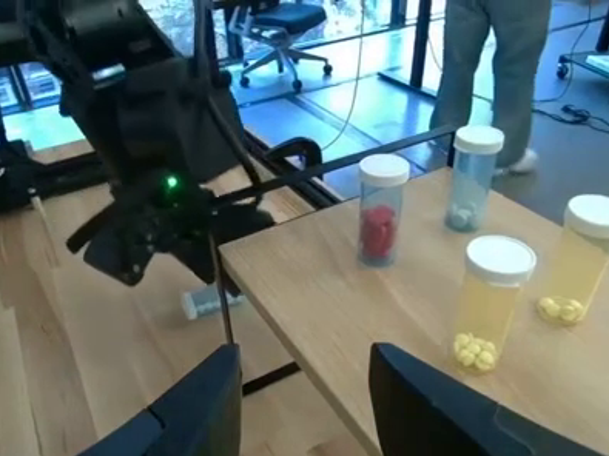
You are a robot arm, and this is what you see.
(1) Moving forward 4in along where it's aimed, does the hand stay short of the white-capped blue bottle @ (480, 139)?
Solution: yes
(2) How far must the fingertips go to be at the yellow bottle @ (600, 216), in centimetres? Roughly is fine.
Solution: 18cm
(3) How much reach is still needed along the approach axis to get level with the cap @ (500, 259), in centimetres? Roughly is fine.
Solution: 9cm
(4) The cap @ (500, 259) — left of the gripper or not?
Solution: no
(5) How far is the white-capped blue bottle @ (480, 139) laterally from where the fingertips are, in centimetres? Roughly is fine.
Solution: 11cm right
